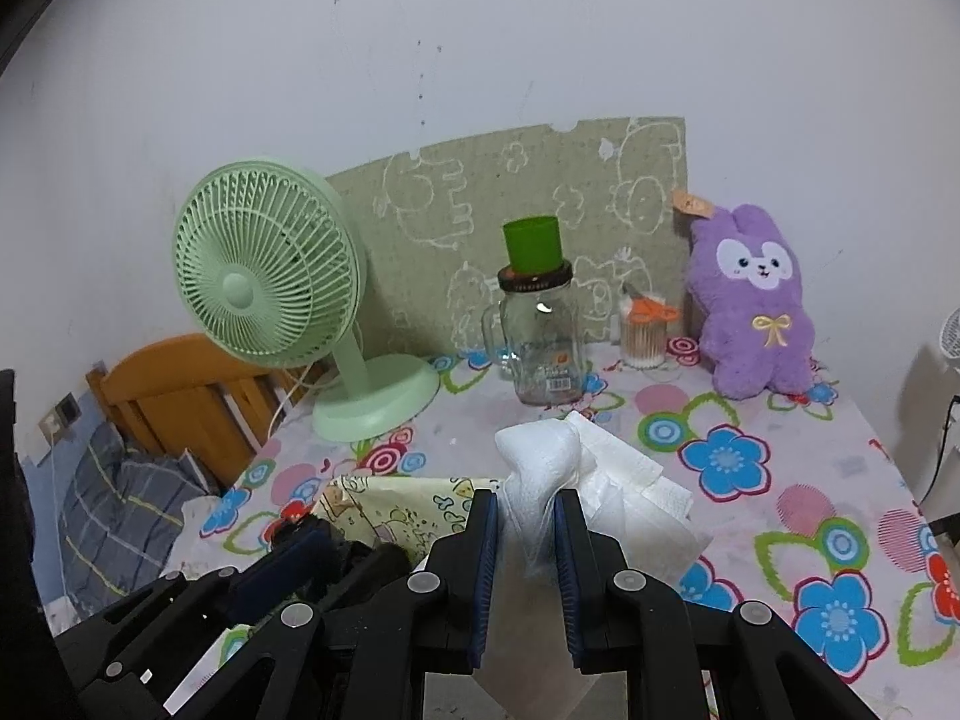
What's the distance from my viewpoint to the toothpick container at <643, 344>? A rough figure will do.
About 44 centimeters
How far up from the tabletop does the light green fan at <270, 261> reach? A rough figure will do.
About 30 centimeters
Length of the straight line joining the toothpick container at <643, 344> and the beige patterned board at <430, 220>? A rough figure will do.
About 30 centimeters
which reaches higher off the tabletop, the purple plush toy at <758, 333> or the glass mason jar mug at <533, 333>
The purple plush toy
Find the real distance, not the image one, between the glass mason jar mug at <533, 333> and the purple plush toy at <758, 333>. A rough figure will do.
About 22 centimeters
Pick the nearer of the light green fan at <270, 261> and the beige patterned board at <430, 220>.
The light green fan
